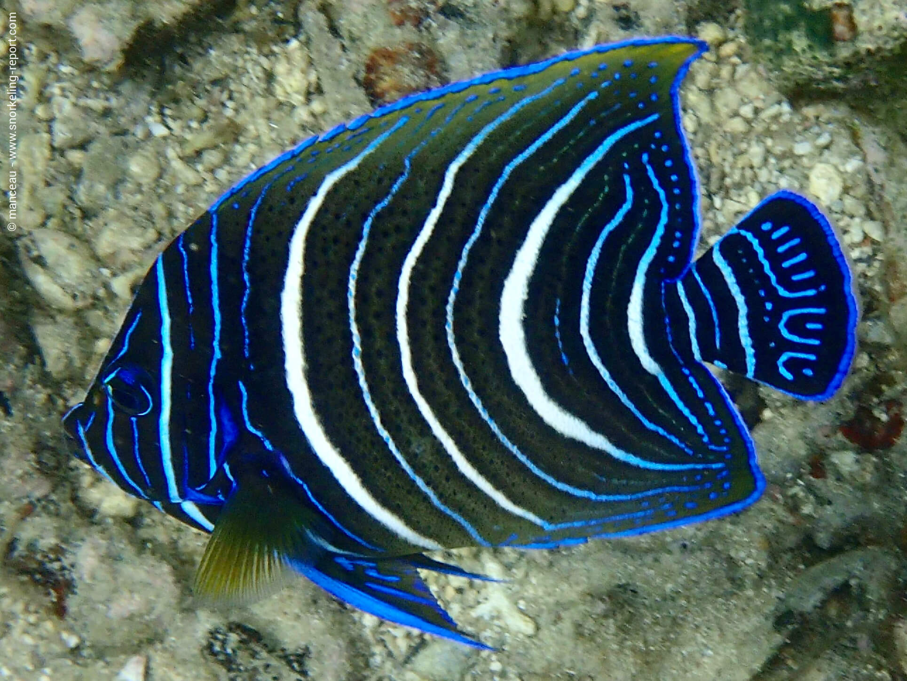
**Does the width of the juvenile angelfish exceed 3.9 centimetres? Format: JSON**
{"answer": true}

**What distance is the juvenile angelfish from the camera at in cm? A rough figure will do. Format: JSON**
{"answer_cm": 13}

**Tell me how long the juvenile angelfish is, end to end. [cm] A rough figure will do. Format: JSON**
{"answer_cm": 12}

